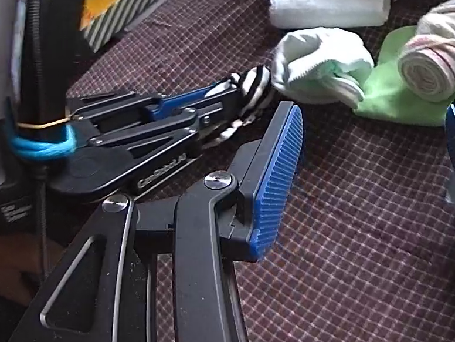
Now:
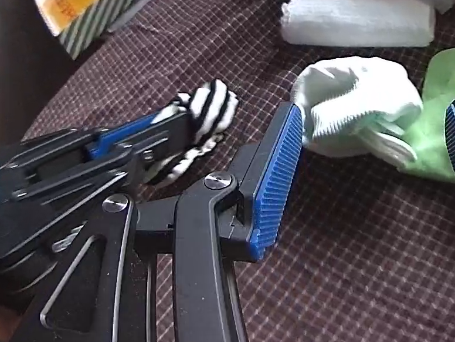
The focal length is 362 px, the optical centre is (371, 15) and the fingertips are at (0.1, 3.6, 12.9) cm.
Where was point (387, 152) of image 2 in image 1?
[342, 92]
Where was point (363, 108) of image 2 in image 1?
[324, 58]
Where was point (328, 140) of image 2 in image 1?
[298, 84]
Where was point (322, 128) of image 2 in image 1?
[294, 76]
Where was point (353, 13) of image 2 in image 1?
[324, 1]
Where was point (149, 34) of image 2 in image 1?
[163, 28]
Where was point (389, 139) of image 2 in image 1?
[342, 81]
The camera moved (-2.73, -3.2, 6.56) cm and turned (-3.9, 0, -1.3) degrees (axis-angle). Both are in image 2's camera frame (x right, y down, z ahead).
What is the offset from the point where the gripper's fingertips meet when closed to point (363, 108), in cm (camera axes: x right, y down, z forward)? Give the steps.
In image 1: (324, 58)
Lens distortion: small
With the camera's turn undone = (324, 58) rotated by (3.9, 0, 1.3) degrees = (324, 32)
Parallax in y = 32 - 108 = -76 px
Pixels from centre = 32 - 15 = 17 px
Depth = (focal length · move down - pixels from centre · move ahead) / parallax = (362 · (-3.2) - 17 · 6.56) / (-76) = (-1158.4 - 111.52) / (-76) = -1269.92 / (-76) = 16.7 cm
Right of the camera = (x - centre x) · depth / focal length = (363 - 371) · 16.7 / 362 = -0.4 cm
Down from the camera = (y - centre y) · depth / focal length = (108 - 15) · 16.7 / 362 = 4.3 cm
Offset = (right, down, depth) - fingertips = (-0.4, 4.3, 16.7) - (0.1, 3.6, 12.9) = (-0.5, 0.7, 3.8) cm
Would the fingertips close on that exact spot? no
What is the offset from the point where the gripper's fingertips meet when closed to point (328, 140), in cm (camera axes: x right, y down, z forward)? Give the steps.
In image 1: (298, 84)
Lens distortion: small
With the camera's turn undone = (298, 84) rotated by (3.9, 0, 1.3) degrees = (298, 57)
Parallax in y = 57 - 140 = -83 px
Pixels from centre = 57 - 15 = 42 px
Depth = (focal length · move down - pixels from centre · move ahead) / parallax = (362 · (-3.2) - 42 · 6.56) / (-83) = (-1158.4 - 275.52) / (-83) = -1433.92 / (-83) = 17.3 cm
Right of the camera ≈ -2.2 cm
Down from the camera ≈ 6.2 cm
Offset = (right, down, depth) - fingertips = (-2.2, 6.2, 17.3) - (0.1, 3.6, 12.9) = (-2.3, 2.6, 4.4) cm
Would the fingertips close on that exact spot? no
